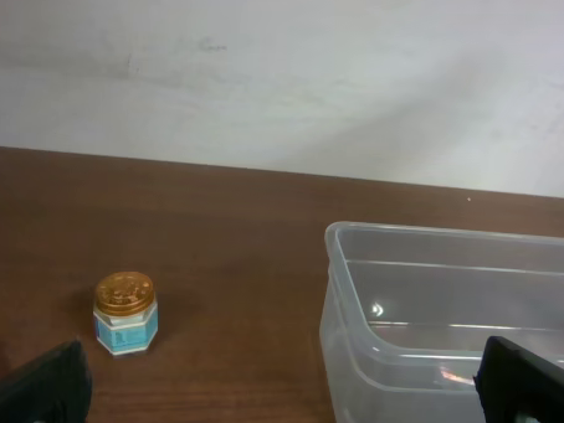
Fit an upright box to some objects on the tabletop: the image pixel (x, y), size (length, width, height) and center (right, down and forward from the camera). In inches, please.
small jar with gold lid: [126, 305]; [1.6, 1.2, 2.1]; [-4.4, 3.1, 11.5] in

